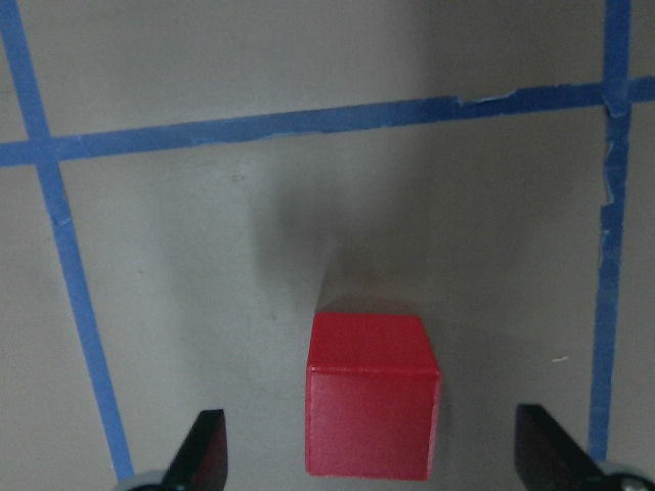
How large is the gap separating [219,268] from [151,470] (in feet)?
0.39

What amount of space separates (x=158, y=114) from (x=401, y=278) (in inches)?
4.90

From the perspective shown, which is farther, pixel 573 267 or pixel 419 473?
pixel 573 267

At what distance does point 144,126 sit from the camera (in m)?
0.20

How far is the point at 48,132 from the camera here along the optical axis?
198mm

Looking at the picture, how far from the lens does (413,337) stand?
197 millimetres

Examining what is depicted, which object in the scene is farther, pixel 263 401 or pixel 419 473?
pixel 263 401

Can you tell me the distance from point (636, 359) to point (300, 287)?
159 millimetres

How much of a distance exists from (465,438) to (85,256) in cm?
19.9

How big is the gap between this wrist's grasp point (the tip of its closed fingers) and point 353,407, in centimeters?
1.5

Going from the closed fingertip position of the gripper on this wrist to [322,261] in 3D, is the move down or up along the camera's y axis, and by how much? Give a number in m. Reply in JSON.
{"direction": "up", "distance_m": 0.051}

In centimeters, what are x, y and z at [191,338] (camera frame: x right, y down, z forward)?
(-6.5, 4.3, 22.3)

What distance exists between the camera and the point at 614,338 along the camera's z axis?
21.7 centimetres

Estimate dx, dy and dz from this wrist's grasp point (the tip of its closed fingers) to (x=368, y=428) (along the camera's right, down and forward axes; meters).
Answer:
(0.002, 0.010, 0.016)

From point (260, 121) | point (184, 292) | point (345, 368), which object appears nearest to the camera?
point (345, 368)

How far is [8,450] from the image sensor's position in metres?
0.24

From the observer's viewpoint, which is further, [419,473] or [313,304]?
[313,304]

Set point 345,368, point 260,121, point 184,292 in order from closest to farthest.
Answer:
point 345,368
point 260,121
point 184,292

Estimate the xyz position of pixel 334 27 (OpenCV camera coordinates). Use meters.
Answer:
(0.002, -0.085, 0.184)

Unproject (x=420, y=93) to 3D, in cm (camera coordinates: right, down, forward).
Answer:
(3.6, -6.1, 18.9)

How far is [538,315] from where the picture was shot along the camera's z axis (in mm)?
214

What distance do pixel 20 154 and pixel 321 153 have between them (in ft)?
0.42

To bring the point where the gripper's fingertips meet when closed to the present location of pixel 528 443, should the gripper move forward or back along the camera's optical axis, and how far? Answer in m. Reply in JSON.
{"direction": "back", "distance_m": 0.025}

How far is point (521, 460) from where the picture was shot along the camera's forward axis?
0.464 ft

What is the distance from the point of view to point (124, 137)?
19.8 cm

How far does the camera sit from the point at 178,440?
9.43 inches
